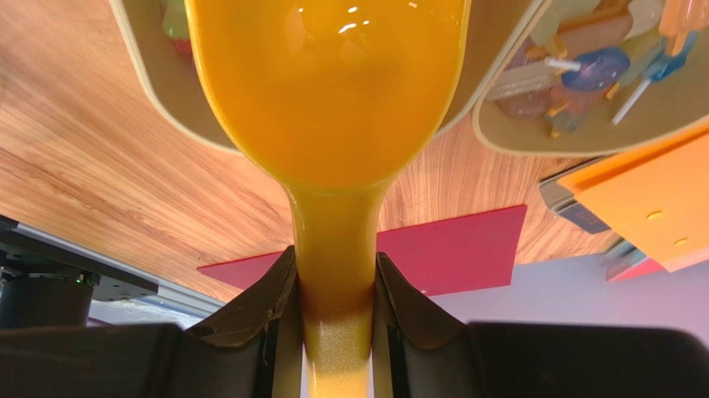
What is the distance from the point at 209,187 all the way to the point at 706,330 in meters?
0.596

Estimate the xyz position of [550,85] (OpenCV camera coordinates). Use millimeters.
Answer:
(78, -45, 157)

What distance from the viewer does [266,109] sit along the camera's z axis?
85 mm

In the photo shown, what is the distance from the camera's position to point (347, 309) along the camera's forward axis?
110mm

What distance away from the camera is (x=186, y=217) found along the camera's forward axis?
0.925 feet

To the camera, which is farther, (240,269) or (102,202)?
(240,269)

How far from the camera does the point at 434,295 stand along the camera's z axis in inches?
21.71

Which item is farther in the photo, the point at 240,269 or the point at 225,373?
the point at 240,269

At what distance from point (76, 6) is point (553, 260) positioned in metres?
0.560

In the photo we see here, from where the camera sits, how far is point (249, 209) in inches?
11.11

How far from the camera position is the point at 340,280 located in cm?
10.6

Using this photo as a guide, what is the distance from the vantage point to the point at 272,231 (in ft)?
1.055

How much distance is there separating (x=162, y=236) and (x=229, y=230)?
0.175 ft

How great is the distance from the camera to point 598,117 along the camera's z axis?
0.555 ft

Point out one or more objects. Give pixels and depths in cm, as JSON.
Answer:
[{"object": "yellow plastic scoop", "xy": [328, 87], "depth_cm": 8.4}]

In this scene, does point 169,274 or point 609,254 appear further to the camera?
point 609,254

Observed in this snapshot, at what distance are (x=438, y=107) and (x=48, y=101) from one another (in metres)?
0.174

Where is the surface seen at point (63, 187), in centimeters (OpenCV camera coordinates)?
(-17.7, -0.7, 22.9)
